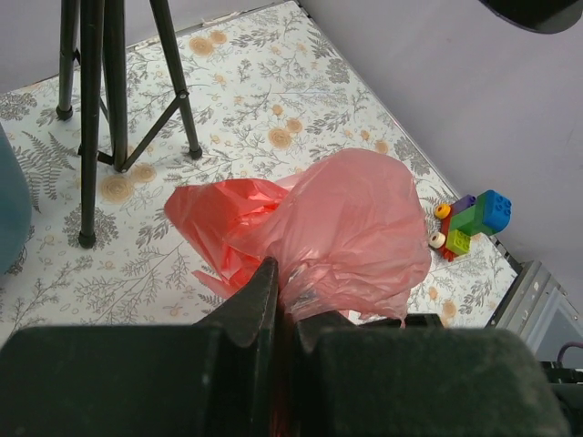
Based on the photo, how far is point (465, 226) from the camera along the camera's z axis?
58.7 cm

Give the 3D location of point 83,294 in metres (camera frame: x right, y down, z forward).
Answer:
(-0.231, 0.084, 0.408)

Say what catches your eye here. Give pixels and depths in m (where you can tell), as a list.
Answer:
- trash bag [346,218]
- toy bricks [469,223]: 0.578 m

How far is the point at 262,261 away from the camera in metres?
0.14

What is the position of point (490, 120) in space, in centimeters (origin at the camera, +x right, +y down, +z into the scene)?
(36.3, -17.8, 62.3)

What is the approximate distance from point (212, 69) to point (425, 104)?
407 mm

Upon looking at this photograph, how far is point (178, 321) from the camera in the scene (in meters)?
0.44

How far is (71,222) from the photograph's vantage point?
0.43 meters

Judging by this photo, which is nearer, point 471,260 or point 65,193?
point 65,193

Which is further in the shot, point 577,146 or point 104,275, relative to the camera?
point 577,146

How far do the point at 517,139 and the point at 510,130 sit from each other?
0.067 feet

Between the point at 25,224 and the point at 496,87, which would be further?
the point at 496,87

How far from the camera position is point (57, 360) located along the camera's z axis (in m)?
0.03

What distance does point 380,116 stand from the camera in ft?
2.28

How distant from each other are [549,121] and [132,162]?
24.82 inches

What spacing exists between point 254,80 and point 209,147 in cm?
16.1

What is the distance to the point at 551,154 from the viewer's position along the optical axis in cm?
58.7

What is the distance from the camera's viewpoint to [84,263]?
0.42 metres
